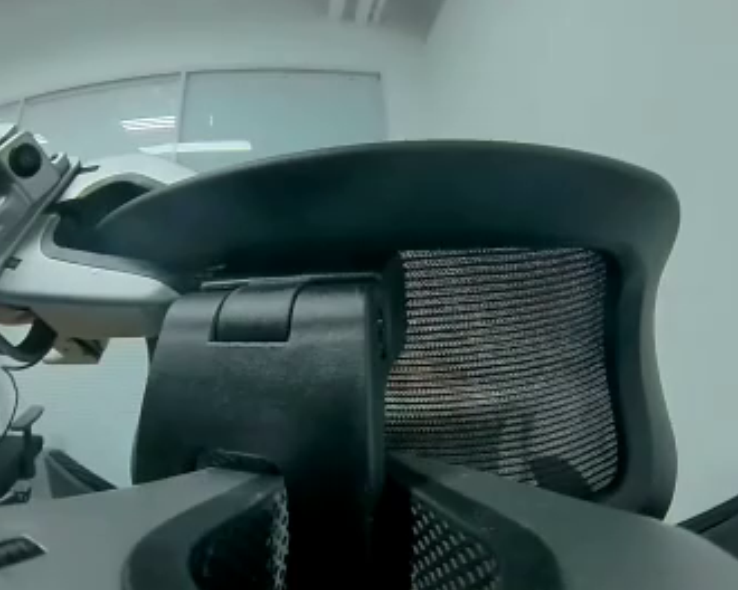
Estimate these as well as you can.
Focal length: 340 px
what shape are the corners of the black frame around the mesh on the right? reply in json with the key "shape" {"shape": "rounded"}
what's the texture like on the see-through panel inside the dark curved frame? it's a woven mesh with fine horizontal lines running across it.
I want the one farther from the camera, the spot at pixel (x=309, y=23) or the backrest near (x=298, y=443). The spot at pixel (x=309, y=23).
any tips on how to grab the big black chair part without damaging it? hold it by the solid outer frame and avoid poking or pulling on the softer middle section.
